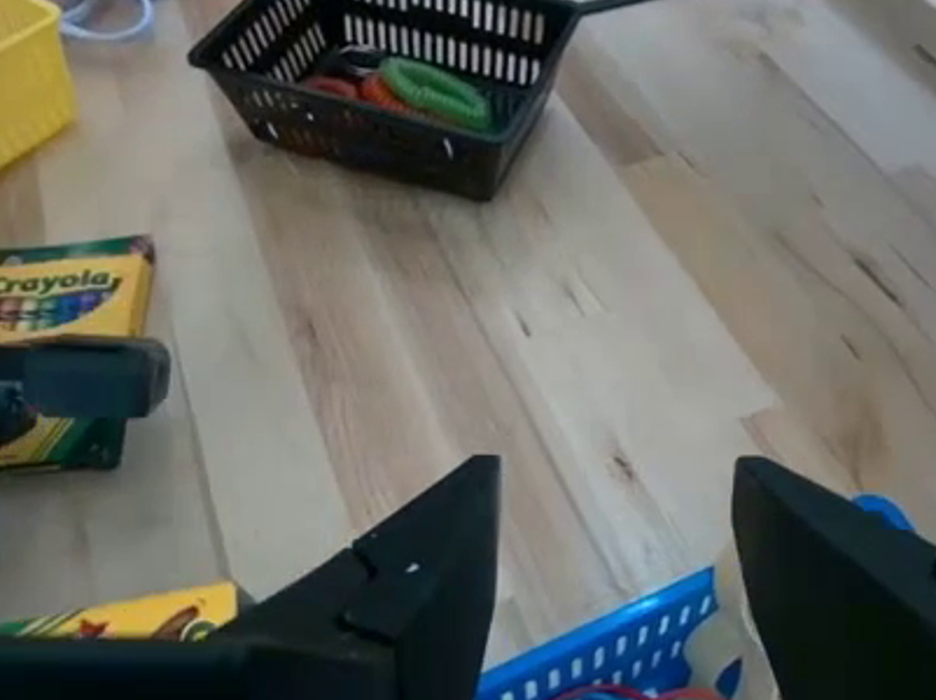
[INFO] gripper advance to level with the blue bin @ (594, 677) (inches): 3
